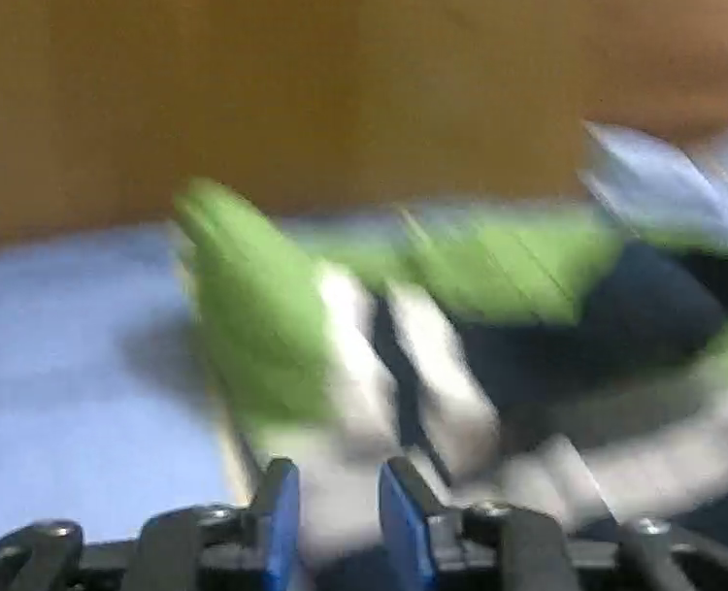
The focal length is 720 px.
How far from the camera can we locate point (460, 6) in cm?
43.3

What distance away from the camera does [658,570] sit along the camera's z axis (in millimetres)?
77

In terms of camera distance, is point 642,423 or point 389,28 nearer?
point 642,423

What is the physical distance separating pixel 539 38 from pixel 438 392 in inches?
10.85

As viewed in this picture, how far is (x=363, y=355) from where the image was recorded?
32.1 cm

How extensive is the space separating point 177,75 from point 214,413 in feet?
0.64

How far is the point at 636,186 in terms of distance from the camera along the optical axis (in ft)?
1.66

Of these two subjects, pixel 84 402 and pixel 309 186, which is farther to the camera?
pixel 309 186

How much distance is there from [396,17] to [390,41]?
15 mm

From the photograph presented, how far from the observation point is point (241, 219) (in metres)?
0.35

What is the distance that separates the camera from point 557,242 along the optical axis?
0.41 metres

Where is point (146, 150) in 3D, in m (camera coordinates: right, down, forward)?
(-0.127, -0.085, 0.406)

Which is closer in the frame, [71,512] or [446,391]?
[71,512]

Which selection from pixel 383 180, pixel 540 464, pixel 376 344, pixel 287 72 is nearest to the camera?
pixel 540 464

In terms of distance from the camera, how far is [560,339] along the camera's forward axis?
359mm

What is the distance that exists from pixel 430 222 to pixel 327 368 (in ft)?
0.71

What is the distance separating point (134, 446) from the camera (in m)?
0.30

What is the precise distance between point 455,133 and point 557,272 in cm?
13.7

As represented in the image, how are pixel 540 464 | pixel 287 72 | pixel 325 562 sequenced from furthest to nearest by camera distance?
pixel 287 72 → pixel 540 464 → pixel 325 562

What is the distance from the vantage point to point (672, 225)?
1.590 feet

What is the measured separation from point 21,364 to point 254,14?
0.23 metres

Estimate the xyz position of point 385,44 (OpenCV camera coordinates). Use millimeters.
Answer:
(14, -155, 430)

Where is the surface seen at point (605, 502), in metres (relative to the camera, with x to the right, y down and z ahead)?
(0.100, 0.085, 0.280)
